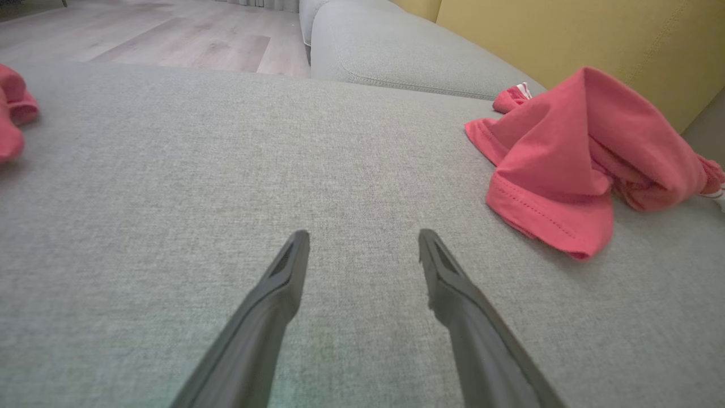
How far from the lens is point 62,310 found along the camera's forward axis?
0.097 metres

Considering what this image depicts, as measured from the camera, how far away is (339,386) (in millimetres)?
99

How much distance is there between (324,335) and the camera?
4.27 inches

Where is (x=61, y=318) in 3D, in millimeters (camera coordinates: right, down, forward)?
(-110, 37, 95)

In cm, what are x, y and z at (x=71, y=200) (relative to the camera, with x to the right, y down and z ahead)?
(-14.4, -0.8, 13.0)

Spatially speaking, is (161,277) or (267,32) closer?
(161,277)

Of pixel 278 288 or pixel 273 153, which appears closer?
pixel 278 288

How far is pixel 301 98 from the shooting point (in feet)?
0.851

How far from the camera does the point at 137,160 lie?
15.8 cm

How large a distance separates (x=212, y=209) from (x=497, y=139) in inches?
8.06

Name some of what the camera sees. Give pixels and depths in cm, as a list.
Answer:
- wide grey woven-fabric sofa cushion (170, 170): 15.5 cm

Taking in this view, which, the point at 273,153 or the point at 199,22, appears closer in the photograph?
the point at 273,153

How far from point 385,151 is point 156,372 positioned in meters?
0.176

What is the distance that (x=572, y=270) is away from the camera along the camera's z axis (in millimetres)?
153

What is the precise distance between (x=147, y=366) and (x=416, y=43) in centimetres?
77.3

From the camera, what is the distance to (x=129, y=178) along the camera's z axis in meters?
0.146

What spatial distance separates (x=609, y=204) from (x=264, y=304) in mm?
230

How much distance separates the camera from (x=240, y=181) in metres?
0.158
